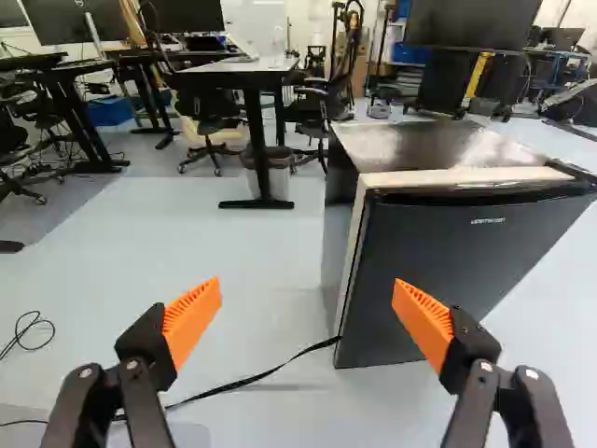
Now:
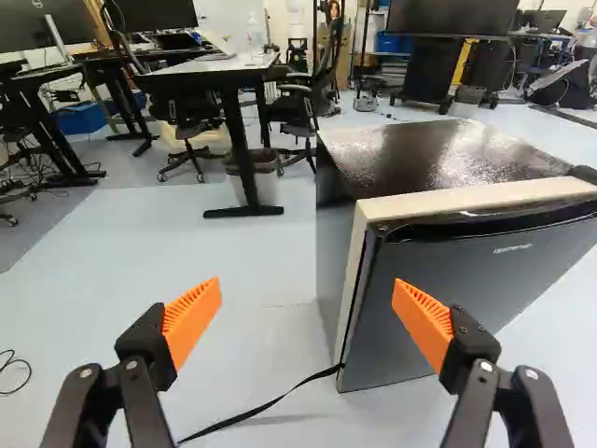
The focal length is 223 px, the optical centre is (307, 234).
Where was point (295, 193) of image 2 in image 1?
[306, 190]
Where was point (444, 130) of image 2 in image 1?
[442, 128]
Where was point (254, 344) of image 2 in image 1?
[260, 321]
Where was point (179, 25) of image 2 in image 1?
[206, 29]
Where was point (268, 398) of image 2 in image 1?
[268, 367]
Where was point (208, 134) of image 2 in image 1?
[227, 132]
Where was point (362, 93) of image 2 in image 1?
[376, 101]
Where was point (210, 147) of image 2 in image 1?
[227, 144]
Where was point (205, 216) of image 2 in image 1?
[220, 206]
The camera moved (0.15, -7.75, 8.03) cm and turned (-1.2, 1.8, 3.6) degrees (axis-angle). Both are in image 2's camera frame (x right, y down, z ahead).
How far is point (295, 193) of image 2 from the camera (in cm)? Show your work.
In image 1: (306, 190)
Lens distortion: small
Corrected for the turn = (306, 190) rotated by (1.2, -1.8, -3.6) degrees = (296, 185)
Disparity in y = 185 - 193 = -8 px, too small to triangulate
Estimated depth ≈ 178.8 cm
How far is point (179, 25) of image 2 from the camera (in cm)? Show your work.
In image 1: (206, 29)
Lens distortion: too large to triangulate
Estimated depth ≈ 165.2 cm
